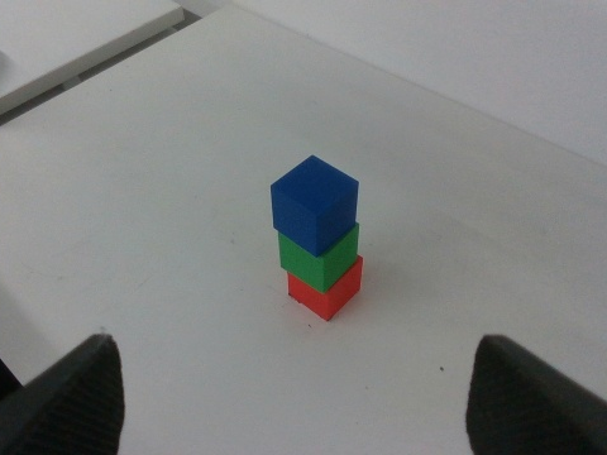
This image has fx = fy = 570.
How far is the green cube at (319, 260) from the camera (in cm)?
50.3
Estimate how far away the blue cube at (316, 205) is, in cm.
47.6
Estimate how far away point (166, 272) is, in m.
0.582
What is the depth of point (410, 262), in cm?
57.9
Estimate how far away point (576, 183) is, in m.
0.645
